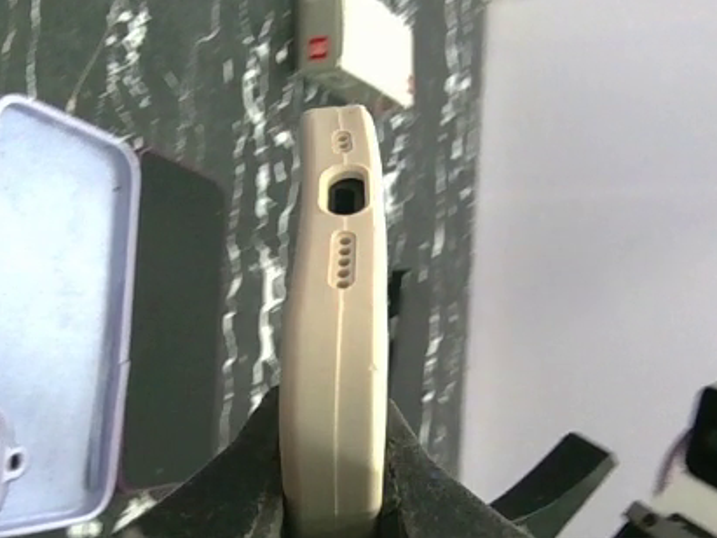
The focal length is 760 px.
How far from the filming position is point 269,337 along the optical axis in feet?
1.41

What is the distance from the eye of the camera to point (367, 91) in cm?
49.9

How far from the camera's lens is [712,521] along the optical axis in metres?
0.29

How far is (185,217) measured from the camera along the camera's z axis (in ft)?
1.16

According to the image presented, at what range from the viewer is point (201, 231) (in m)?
0.36

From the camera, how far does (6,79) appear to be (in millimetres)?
268

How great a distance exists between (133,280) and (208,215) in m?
0.06

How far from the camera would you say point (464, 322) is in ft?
2.55

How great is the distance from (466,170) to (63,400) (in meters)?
0.57

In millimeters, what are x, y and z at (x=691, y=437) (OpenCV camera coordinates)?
(134, 68, 300)

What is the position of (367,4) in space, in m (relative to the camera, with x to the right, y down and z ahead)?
(0.005, -0.162, 0.477)

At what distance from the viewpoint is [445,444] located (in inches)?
28.29

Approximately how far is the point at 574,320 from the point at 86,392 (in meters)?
0.59

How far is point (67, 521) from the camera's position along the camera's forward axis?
0.28 meters

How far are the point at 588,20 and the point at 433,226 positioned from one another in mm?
333

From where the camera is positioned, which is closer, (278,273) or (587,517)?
(278,273)

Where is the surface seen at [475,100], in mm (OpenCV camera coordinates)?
(123, -177, 815)

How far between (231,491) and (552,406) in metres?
0.72

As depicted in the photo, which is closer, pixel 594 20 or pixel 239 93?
pixel 239 93

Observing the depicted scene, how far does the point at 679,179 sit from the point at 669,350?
6.80 inches

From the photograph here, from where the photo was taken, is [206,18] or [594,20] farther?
[594,20]

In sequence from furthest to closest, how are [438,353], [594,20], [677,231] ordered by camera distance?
[594,20], [677,231], [438,353]

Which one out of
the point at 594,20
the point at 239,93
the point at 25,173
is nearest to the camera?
the point at 25,173
